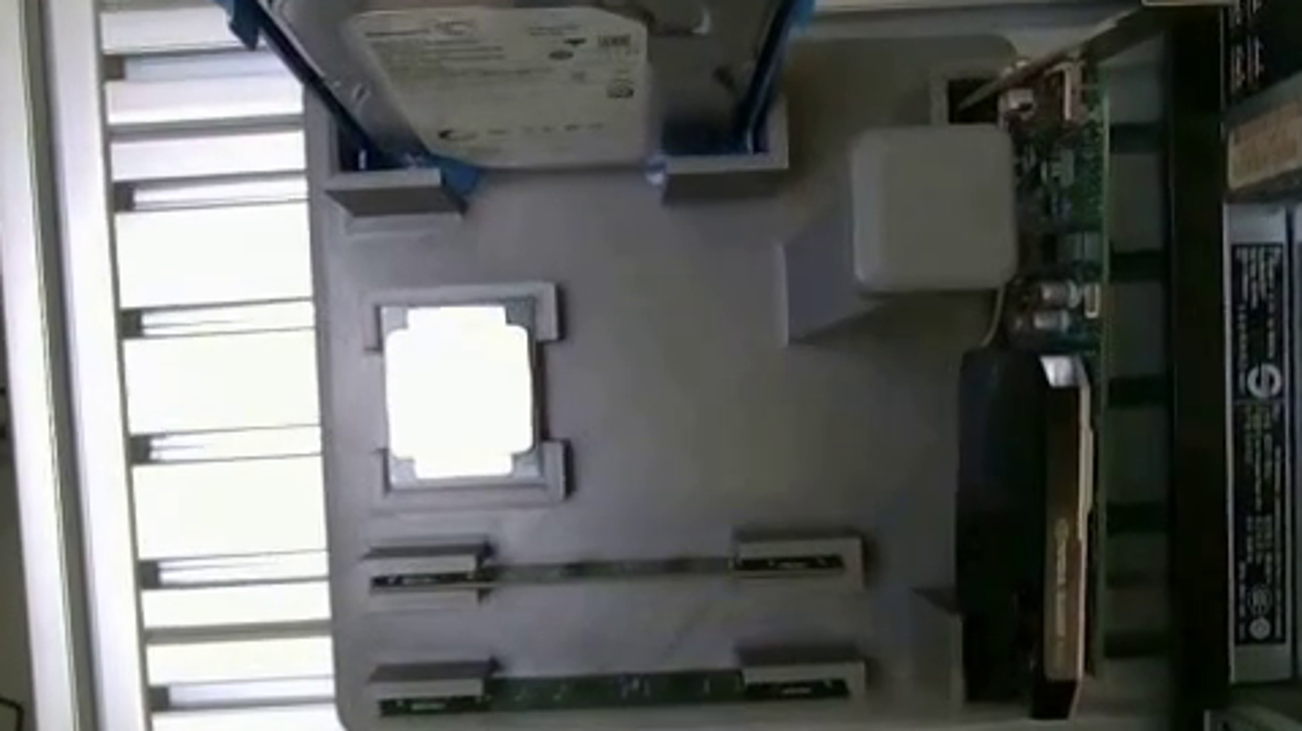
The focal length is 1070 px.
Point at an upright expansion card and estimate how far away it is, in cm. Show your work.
Location: (1045, 422)
Edges: (1026, 693), (1042, 74)
Apparent span = sqrt((1042 - 1026)^2 + (693 - 74)^2) = 619 px
Actual span: about 15.1 cm
Depth = focal length * actual span / apparent span = 1070 * 15.1 / 619 = 26.1 cm
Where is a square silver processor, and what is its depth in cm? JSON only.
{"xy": [466, 398], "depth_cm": 31.3}
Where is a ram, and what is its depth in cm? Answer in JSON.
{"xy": [615, 688], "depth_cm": 32.8}
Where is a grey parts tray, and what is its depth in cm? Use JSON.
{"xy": [642, 422], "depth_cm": 32.6}
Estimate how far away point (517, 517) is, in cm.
32.7
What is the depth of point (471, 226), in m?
0.324
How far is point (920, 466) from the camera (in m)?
0.324
